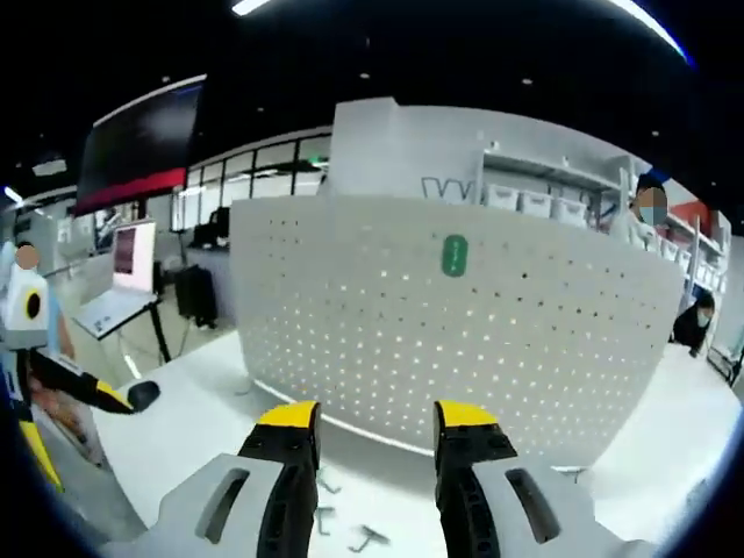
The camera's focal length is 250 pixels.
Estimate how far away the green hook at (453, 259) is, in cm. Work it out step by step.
True span ≈ 4.6 cm
Edges: (452, 277), (456, 234)
Span in the image = √((456 − 452)² + (277 − 234)²) = 43 px
Distance from the camera = focal length × true span ÷ span in the image = 250 × 4.6 ÷ 43 = 26.7 cm
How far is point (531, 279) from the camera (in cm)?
22.1
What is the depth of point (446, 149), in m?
2.332
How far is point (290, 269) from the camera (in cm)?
33.8
